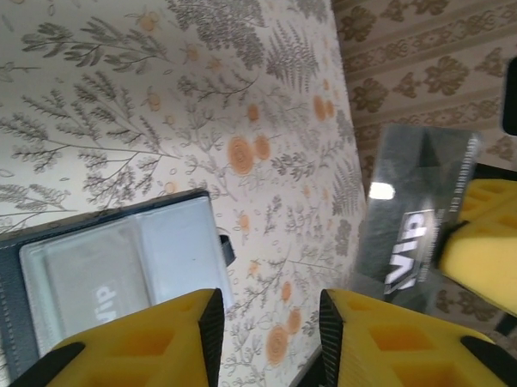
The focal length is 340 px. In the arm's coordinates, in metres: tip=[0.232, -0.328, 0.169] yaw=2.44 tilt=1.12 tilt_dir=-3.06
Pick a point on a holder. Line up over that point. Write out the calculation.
Holder: at (2, 276)
Spot straight below the gripper: (43, 286)
Offset right in the image: about -0.018 m
Offset up in the image: about 0.006 m
Image right, in the arm's axes = (cos(yaw), sin(yaw)) = (cos(2.44), sin(2.44)) = (-0.764, 0.645)
Image up, in the arm's axes = (-sin(yaw), cos(yaw)) = (-0.645, -0.764)
Move = offset right * image right + offset up * image up = -0.018 * (-0.764, 0.645) + 0.006 * (-0.645, -0.764) = (0.010, -0.016) m
Goal = tip + move = (0.232, -0.328) + (0.010, -0.016) = (0.242, -0.344) m
Length of the move = sqrt(0.010^2 + (-0.016)^2) = 0.019 m
Already lined up (within 0.02 m)? 0.019 < 0.02, so yes
